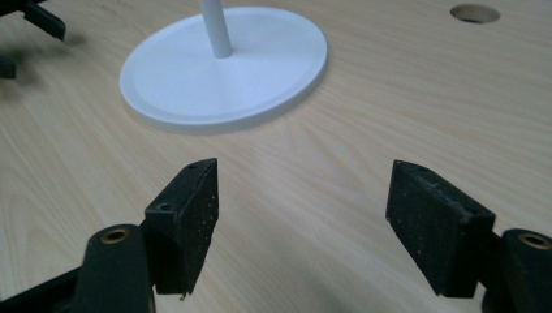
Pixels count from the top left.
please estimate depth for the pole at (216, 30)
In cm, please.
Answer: 26.2 centimeters
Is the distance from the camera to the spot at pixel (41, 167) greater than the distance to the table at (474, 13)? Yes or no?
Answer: No
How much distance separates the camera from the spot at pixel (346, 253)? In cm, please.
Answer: 16.3 centimeters
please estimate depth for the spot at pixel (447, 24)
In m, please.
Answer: 0.304 meters
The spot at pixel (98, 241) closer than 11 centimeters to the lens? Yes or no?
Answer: Yes
